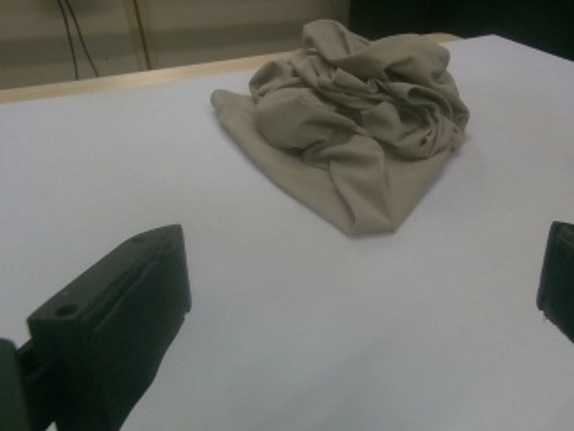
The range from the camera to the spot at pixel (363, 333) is 7.2 in.
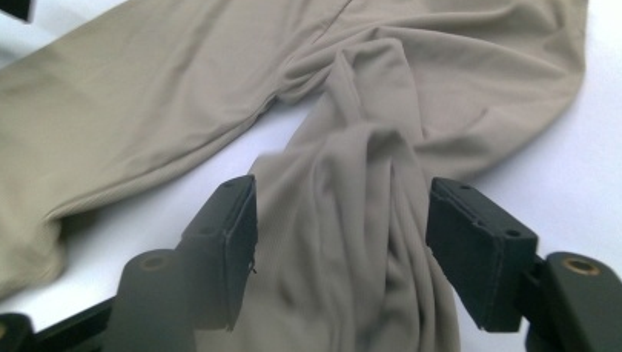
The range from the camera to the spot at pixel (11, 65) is 9.2 in.
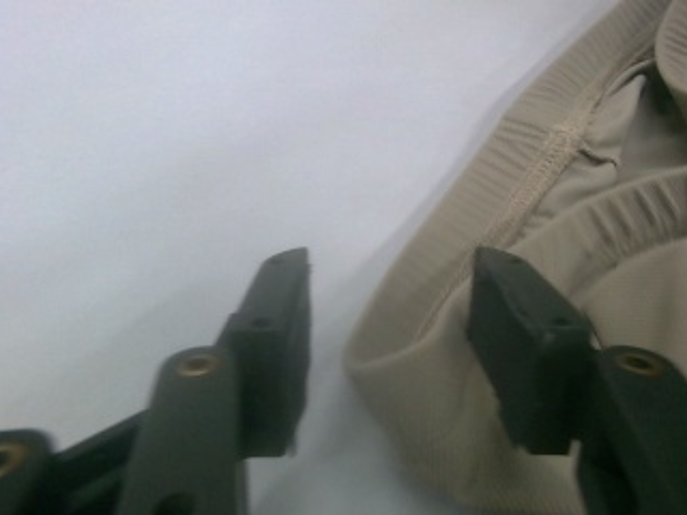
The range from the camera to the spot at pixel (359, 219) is 6.0 in.
